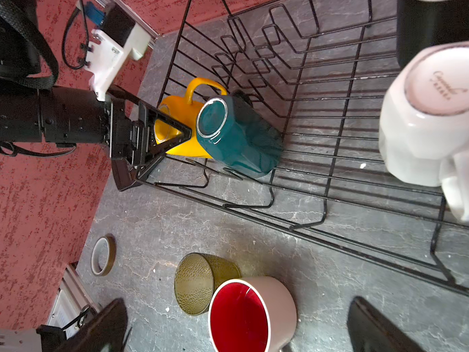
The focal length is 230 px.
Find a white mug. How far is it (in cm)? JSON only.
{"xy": [450, 98], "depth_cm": 14.5}
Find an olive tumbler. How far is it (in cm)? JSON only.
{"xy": [202, 271], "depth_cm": 30.0}
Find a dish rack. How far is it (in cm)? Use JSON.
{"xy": [306, 56], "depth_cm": 37.4}
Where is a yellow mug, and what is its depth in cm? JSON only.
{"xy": [182, 108], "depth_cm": 32.0}
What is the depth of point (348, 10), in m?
0.35
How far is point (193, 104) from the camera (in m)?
0.33
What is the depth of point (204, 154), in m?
0.36
